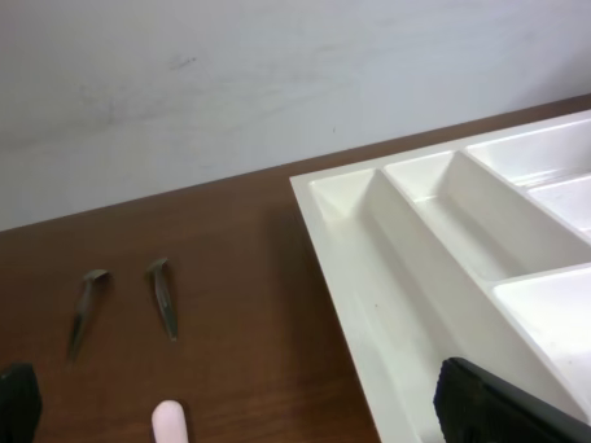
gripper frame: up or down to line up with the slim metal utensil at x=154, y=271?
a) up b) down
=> b
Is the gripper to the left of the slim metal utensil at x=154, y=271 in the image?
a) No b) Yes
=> a
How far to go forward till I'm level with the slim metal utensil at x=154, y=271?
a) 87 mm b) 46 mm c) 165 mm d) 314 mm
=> d
